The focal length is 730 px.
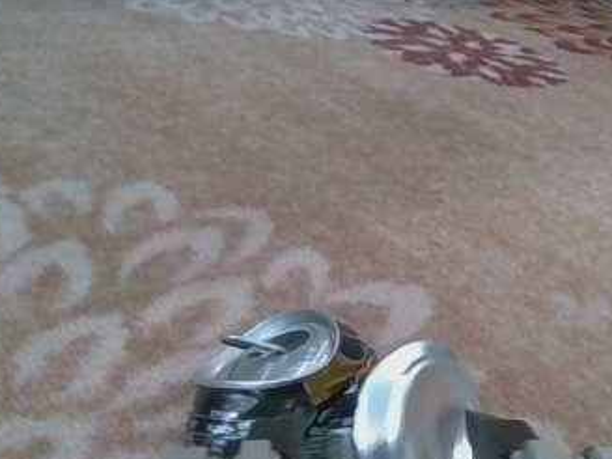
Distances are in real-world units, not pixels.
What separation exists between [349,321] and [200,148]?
0.605ft

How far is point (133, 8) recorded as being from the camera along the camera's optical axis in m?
0.710

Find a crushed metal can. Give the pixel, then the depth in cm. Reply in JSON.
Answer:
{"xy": [306, 396], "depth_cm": 22.0}

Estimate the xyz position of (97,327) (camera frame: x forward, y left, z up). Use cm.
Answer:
(29.6, 8.3, -4.0)

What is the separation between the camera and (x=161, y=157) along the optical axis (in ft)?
1.437

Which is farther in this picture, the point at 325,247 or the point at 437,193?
the point at 437,193

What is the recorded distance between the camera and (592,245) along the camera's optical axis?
0.422 meters

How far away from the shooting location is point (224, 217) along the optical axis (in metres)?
0.388

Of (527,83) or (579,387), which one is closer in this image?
(579,387)

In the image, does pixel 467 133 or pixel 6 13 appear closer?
pixel 467 133

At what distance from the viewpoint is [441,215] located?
428mm

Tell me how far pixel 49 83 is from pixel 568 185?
36.3 cm

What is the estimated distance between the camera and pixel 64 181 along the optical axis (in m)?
0.396

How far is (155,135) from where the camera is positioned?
1.529 ft

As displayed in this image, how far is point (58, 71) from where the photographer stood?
0.534 metres

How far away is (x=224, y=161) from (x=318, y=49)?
0.271 metres

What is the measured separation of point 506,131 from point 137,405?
399 millimetres

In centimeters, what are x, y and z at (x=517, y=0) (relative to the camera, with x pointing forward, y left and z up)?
(107.6, -31.4, 33.8)
